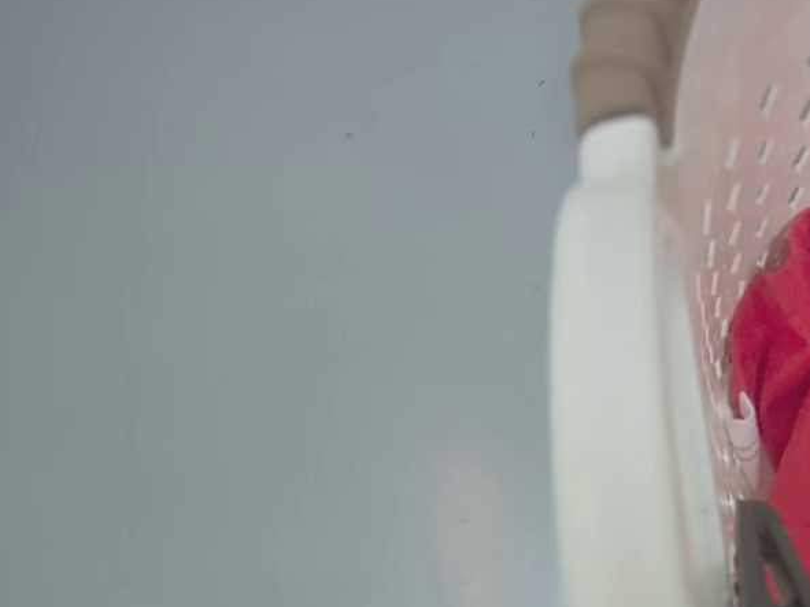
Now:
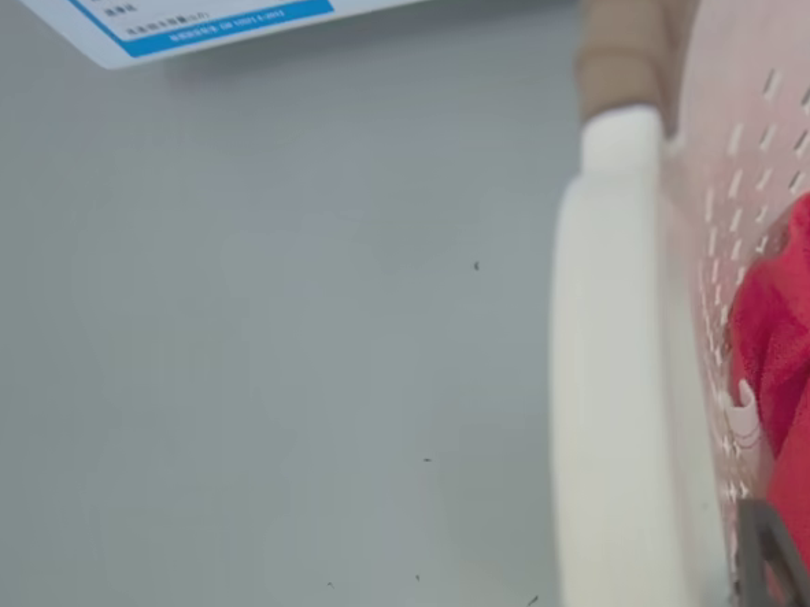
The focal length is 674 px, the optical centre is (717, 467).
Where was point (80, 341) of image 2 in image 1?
out of view
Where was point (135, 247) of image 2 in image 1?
out of view
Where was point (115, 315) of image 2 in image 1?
out of view
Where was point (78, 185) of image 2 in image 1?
out of view
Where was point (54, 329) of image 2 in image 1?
out of view
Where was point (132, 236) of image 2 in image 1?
out of view
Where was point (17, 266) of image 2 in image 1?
out of view
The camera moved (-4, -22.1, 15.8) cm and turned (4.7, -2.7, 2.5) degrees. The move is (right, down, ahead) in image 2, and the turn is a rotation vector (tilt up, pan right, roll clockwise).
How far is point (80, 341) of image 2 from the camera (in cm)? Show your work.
Match in image 1: out of view, so can't triangulate
Depth ≈ 24.5 cm
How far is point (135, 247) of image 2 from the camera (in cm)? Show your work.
Match in image 1: out of view, so can't triangulate
Depth ≈ 24.6 cm
